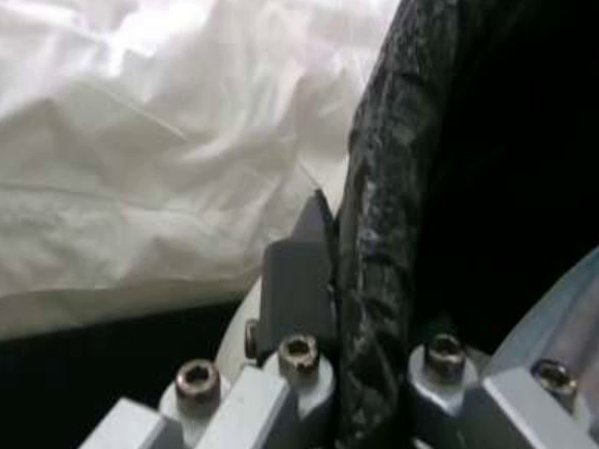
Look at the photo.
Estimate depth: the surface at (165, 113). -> About 329 mm
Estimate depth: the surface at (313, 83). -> About 400 mm
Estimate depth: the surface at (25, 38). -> About 276 mm
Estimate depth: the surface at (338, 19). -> About 423 mm
